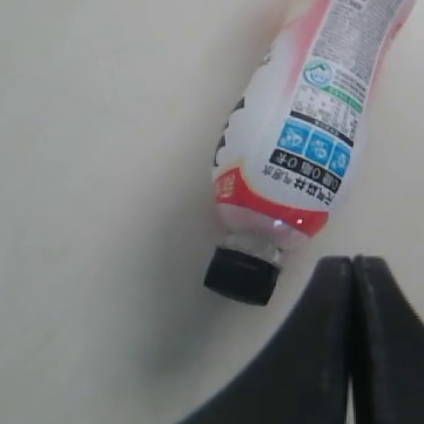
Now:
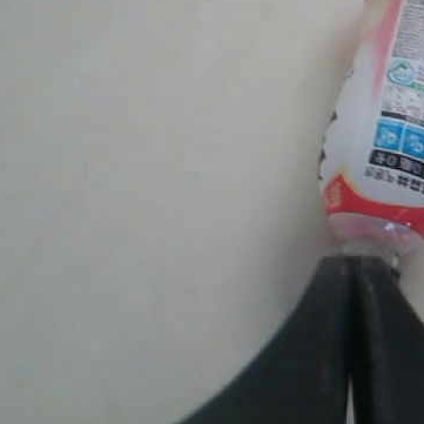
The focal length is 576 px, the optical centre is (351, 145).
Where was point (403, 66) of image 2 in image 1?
[321, 67]
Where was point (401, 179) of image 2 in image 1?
[298, 182]
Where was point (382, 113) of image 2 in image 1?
[291, 112]
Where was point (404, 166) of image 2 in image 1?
[304, 170]
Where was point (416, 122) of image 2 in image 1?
[324, 127]
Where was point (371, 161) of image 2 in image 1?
[271, 160]
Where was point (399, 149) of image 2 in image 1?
[302, 153]
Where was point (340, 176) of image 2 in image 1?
[236, 169]
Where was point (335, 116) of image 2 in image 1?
[241, 105]
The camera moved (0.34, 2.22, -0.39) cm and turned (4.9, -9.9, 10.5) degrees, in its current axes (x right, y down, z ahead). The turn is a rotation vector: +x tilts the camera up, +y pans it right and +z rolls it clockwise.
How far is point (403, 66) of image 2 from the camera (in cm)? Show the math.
Same point in image 1: (321, 67)
Lens distortion: small
With the camera's turn undone = (321, 67) rotated by (-4.9, 9.9, -10.5) degrees = (411, 114)
Shift in y = 114 - 66 = 48 px
Pixels from centre = 114 - 145 = -31 px
Depth = (focal length * move down - pixels from centre * move ahead) / shift = (576 * 2.22 - (-31) * (-0.39)) / 48 = (1278.72 - 12.09) / 48 = 1266.63 / 48 = 26.4 cm
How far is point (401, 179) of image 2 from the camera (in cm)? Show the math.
Same point in image 1: (298, 182)
Lens distortion: small
With the camera's turn undone = (298, 182) rotated by (-4.9, 9.9, -10.5) degrees = (410, 232)
Shift in y = 232 - 179 = 53 px
Pixels from centre = 232 - 145 = 87 px
Depth = (focal length * move down - pixels from centre * move ahead) / shift = (576 * 2.22 - 87 * (-0.39)) / 53 = (1278.72 - (-33.93)) / 53 = 1312.65 / 53 = 24.8 cm
